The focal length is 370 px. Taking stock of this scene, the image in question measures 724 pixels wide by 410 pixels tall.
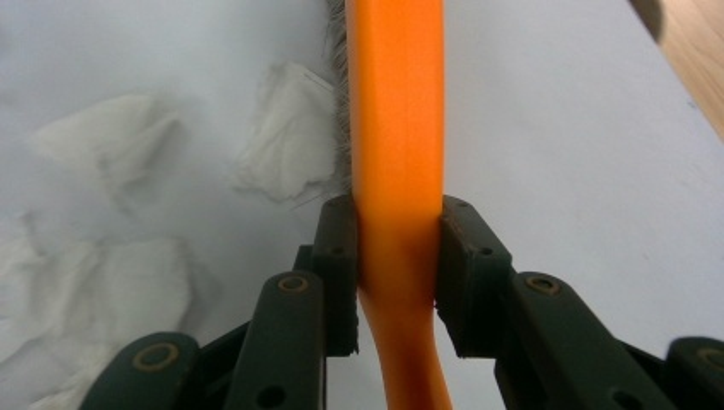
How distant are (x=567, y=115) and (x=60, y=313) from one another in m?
0.23

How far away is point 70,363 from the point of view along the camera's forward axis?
143 mm

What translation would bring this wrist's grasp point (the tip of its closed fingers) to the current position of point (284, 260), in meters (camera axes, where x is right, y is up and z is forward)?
(-0.041, -0.017, 0.045)

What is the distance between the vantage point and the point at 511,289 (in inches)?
2.83

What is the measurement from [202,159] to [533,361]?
136 millimetres

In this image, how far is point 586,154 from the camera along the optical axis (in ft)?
0.60

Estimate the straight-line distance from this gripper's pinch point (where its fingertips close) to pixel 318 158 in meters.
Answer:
0.06

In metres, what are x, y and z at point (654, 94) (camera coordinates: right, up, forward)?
(0.150, 0.056, 0.188)

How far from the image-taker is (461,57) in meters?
0.17

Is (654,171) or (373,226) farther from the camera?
(654,171)

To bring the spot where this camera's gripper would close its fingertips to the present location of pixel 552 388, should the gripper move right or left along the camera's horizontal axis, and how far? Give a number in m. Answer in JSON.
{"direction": "right", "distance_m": 0.018}

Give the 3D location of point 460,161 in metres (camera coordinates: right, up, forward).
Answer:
(0.045, 0.020, 0.170)

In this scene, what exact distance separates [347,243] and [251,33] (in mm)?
114

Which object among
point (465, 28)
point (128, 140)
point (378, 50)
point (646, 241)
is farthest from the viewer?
point (646, 241)

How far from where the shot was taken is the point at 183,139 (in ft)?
0.48

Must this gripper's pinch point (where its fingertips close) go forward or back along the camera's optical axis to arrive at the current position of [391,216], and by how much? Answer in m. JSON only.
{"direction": "back", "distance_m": 0.022}

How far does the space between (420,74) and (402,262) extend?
4.5cm

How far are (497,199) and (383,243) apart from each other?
0.10 meters

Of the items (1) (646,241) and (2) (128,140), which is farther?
(1) (646,241)

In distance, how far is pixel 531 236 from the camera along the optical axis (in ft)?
0.58

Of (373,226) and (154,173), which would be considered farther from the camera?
(154,173)

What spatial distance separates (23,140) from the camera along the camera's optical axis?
139mm

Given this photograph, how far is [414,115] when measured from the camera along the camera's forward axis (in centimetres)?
8.7

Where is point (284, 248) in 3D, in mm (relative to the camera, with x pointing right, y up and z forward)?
(-32, -19, 157)

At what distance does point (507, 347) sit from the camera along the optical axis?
0.07 meters

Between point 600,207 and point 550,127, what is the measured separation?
4.8 cm

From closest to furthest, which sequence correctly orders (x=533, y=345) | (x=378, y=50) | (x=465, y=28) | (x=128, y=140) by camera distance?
(x=533, y=345) → (x=378, y=50) → (x=128, y=140) → (x=465, y=28)
